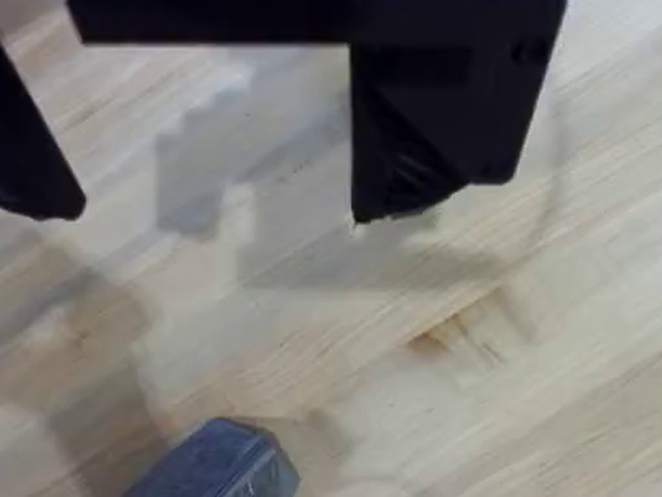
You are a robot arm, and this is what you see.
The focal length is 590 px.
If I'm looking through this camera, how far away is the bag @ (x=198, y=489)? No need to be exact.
I'd estimate 35 cm.
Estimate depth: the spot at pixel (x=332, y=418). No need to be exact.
It's 40 cm away.
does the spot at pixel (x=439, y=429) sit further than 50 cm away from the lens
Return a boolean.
False
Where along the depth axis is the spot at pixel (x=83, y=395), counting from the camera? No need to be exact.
42 cm.
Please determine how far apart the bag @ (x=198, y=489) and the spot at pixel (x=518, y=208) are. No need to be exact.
27 cm or so.
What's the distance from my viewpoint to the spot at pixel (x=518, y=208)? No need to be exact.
Around 39 cm.
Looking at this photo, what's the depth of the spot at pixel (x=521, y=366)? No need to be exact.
Roughly 39 cm from the viewpoint.
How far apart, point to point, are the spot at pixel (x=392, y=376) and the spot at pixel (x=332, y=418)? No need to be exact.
My estimate is 5 cm.
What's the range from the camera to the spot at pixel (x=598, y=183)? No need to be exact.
Its depth is about 38 cm.
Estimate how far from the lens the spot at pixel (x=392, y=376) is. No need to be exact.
The spot at pixel (x=392, y=376) sits about 40 cm away.
